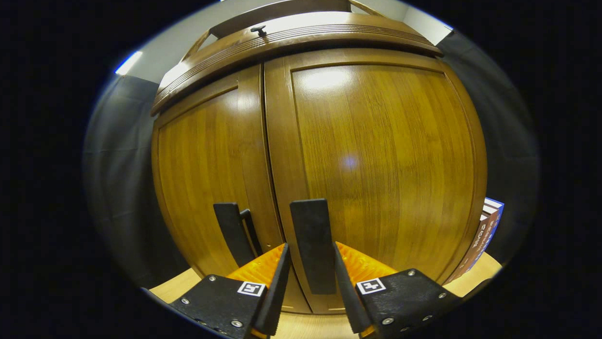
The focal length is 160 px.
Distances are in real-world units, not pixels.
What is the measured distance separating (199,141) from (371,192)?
161 mm

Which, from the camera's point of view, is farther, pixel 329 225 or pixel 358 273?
pixel 329 225

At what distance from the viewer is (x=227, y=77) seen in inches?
4.39

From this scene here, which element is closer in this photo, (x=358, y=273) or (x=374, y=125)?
(x=358, y=273)

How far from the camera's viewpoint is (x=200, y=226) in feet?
0.450

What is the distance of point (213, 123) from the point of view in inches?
4.80

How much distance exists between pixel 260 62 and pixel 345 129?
0.103 m

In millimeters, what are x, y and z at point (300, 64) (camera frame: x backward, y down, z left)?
(-101, -99, 1)

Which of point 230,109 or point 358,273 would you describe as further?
point 230,109

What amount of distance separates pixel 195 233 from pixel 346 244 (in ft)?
0.560

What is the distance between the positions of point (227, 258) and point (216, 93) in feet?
0.655

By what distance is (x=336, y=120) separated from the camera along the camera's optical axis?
104mm

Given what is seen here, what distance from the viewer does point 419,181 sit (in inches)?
3.86

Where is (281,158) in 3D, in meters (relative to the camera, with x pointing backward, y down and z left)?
(-0.111, -0.009, 0.014)

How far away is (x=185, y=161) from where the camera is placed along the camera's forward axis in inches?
5.15

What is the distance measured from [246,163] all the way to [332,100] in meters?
0.085

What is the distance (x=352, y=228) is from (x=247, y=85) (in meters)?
0.161

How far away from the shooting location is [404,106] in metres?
0.093

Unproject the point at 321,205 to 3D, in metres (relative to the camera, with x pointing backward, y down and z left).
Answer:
(-0.101, 0.028, -0.014)

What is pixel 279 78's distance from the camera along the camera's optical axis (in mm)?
105

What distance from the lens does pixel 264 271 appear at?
78 millimetres
